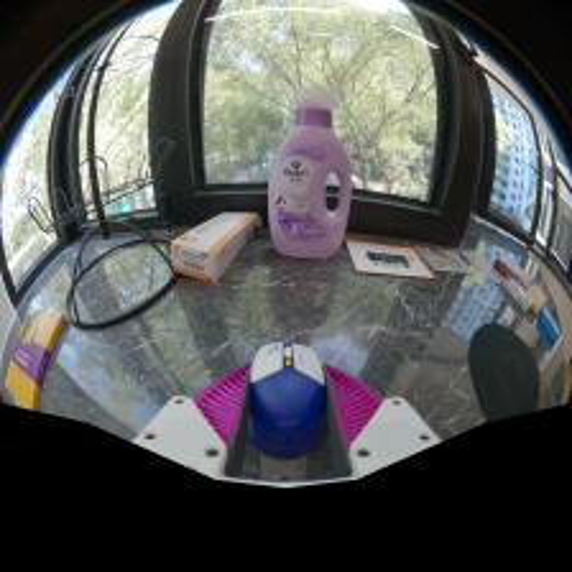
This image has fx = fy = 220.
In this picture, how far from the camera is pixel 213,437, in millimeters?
About 70 millimeters from the camera.

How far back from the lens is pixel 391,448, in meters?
0.061 meters.

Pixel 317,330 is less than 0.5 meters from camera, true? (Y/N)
Y

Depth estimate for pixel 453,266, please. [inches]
It's about 14.9 inches away.

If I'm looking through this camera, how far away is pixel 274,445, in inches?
Somewhere near 4.5 inches.

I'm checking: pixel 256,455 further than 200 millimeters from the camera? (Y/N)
N

